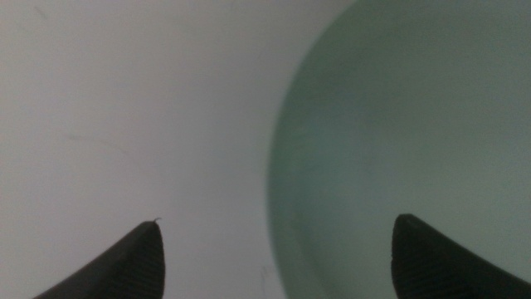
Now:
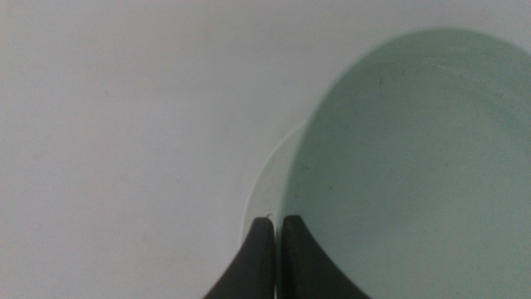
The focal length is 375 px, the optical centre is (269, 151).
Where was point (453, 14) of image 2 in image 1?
out of view
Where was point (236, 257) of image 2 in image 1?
on the gripper
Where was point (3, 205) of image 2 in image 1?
out of view
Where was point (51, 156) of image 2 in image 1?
out of view
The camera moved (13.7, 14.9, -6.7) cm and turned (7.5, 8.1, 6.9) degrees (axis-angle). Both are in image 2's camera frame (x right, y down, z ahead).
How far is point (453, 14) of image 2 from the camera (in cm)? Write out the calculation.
Same point in image 1: out of view, so can't triangulate
Depth ≈ 29.0 cm
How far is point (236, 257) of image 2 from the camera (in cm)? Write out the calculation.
Same point in image 1: it moves with the camera, so can't triangulate
Depth ≈ 9.1 cm
